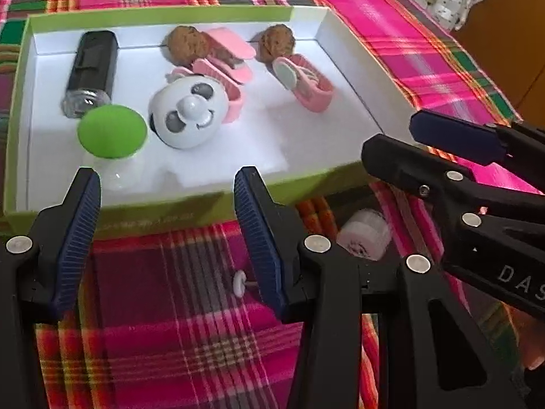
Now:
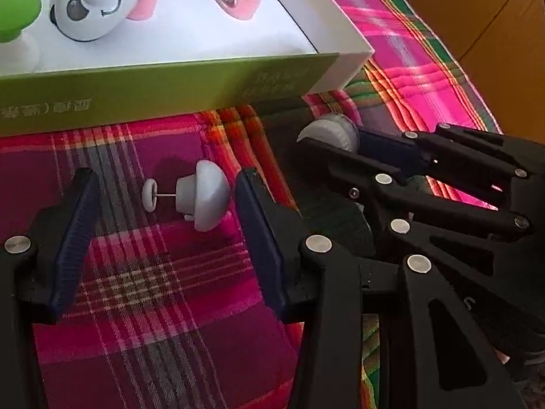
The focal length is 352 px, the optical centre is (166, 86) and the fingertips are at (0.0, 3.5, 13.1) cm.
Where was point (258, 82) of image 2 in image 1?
[331, 182]
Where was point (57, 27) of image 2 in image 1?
[156, 135]
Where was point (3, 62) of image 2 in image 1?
[112, 173]
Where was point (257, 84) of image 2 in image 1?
[330, 184]
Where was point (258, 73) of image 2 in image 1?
[332, 177]
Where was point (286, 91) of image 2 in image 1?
[355, 183]
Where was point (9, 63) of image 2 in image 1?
[117, 174]
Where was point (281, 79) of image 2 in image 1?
[351, 177]
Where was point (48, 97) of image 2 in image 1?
[160, 213]
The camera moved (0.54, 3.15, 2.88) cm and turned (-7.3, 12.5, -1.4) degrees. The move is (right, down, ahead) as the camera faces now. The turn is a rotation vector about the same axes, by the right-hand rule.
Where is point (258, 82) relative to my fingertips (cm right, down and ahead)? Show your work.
Same point in image 1: (331, 182)
Lens distortion: too large to triangulate
Depth by eye: about 15.7 cm
Right of the camera = (x - centre x) * depth / focal length = (258 - 166) * 15.7 / 352 = 4.1 cm
Down from the camera = (y - centre y) * depth / focal length = (82 - 86) * 15.7 / 352 = -0.2 cm
From the fingertips = (right, down, depth) - fingertips = (4.1, -0.2, 15.7) - (0.0, 3.5, 13.1) = (4.1, -3.7, 2.6) cm
Between the fingers? no
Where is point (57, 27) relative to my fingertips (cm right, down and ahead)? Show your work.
Same point in image 1: (156, 135)
Lens distortion: small
Without the rotation = (156, 135) rotated by (7.3, -12.5, 1.4) degrees = (77, 89)
Shift in y = 89 - 27 = 62 px
Pixels from centre = 89 - 86 = 3 px
Depth = (focal length * move down - pixels from centre * move ahead) / shift = (352 * 3.15 - 3 * 2.88) / 62 = (1108.8 - 8.64) / 62 = 1100.16 / 62 = 17.7 cm
Right of the camera: about -5.7 cm
Down from the camera: about -3.1 cm
From the fingertips = (right, down, depth) - fingertips = (-5.7, -3.1, 17.7) - (0.0, 3.5, 13.1) = (-5.7, -6.6, 4.6) cm
Between the fingers? no
